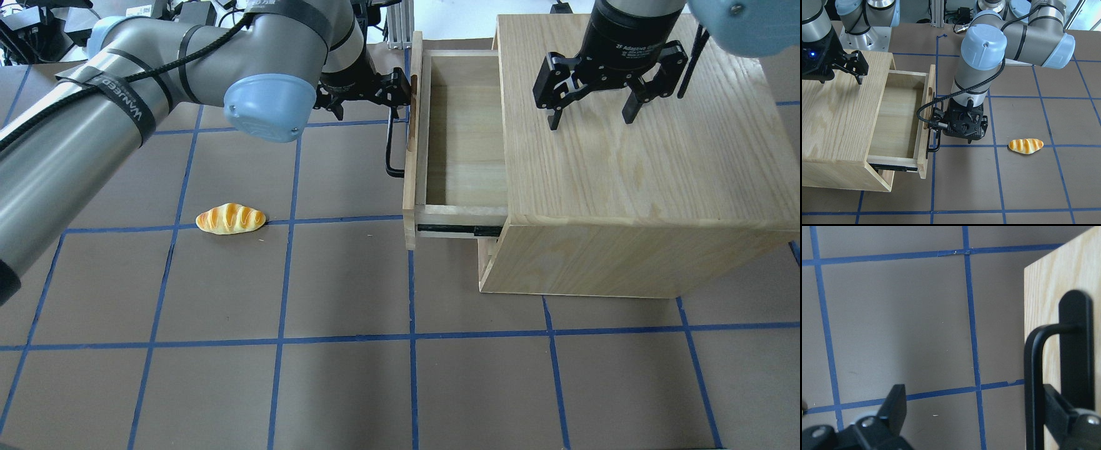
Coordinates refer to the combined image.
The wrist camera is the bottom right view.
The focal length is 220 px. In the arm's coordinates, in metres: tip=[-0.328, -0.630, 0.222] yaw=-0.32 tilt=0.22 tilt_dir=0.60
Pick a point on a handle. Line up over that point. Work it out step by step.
Handle: at (1033, 380)
Going straight down, the gripper lands at: (947, 355)
Gap right in the image ≈ 0.034 m
Gap up in the image ≈ 0.012 m (measured parallel to the ground, though from here the point appears below the landing spot)
Image right, in the arm's axes = (cos(yaw), sin(yaw)) = (cos(-0.32), sin(-0.32)) = (0.949, -0.315)
Image up, in the arm's axes = (-sin(yaw), cos(yaw)) = (0.315, 0.949)
Move = gap right × image right + gap up × image up = 0.034 × (0.949, -0.315) + 0.012 × (0.315, 0.949) = (0.036, 0.001) m
New position = tip + move = (-0.328, -0.630) + (0.036, 0.001) = (-0.292, -0.629) m
Length of the move = √(0.036² + 0.001²) = 0.036 m
Lined up before the move (within 0.02 m)? 0.036 ≥ 0.02, so no
